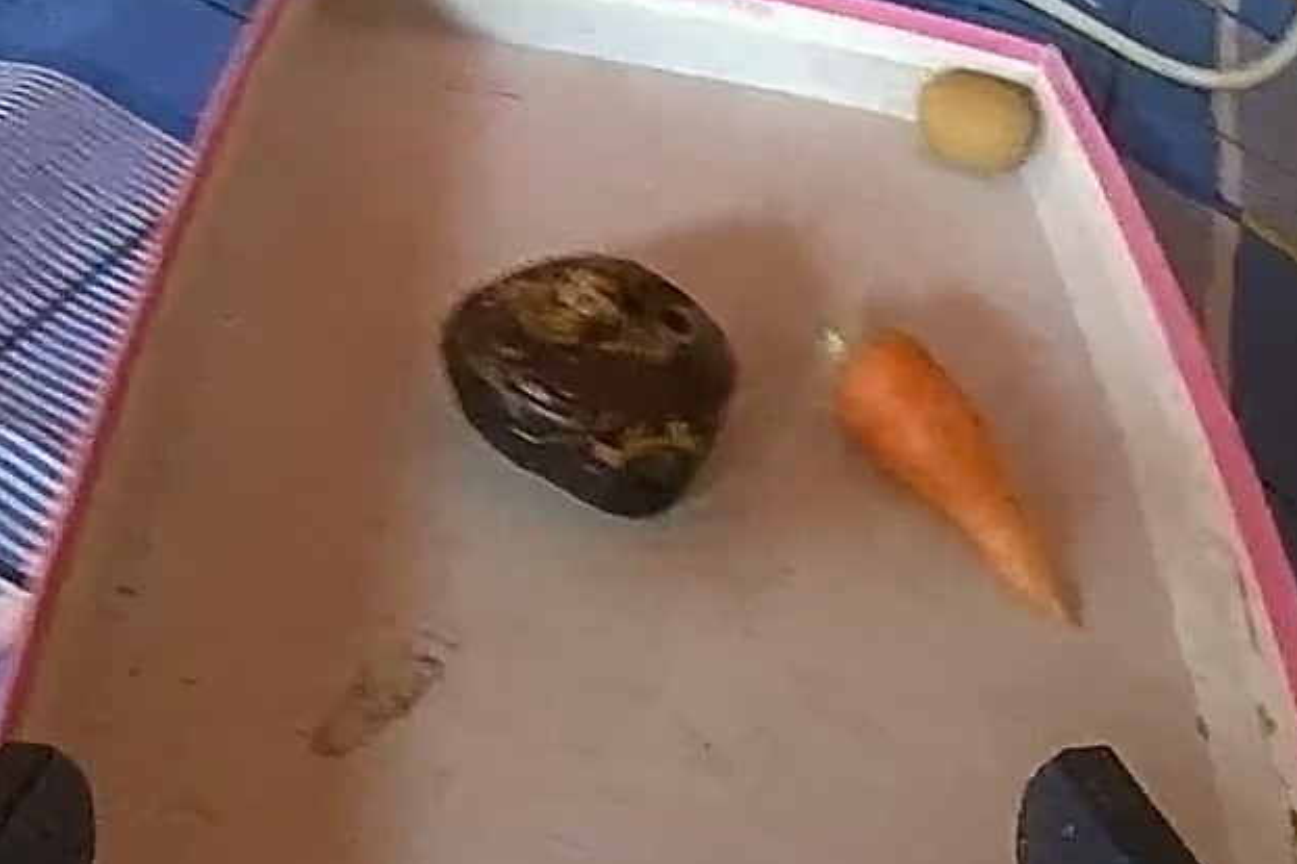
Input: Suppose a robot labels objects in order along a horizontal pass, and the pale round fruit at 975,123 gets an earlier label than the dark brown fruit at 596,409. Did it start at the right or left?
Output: right
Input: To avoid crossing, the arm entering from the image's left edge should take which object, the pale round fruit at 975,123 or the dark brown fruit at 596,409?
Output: the dark brown fruit
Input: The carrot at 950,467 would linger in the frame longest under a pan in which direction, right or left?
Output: right
